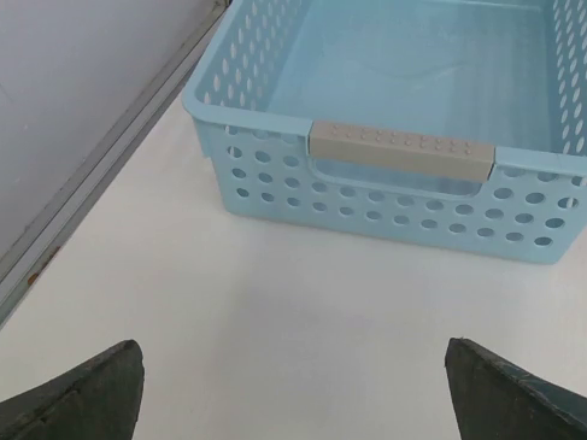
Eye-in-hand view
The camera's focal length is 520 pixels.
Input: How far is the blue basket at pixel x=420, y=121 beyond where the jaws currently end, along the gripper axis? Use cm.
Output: 23.6 centimeters
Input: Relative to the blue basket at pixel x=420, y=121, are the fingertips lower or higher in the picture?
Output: lower
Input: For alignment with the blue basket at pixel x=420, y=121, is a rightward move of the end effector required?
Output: yes
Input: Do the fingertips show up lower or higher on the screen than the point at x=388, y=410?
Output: higher
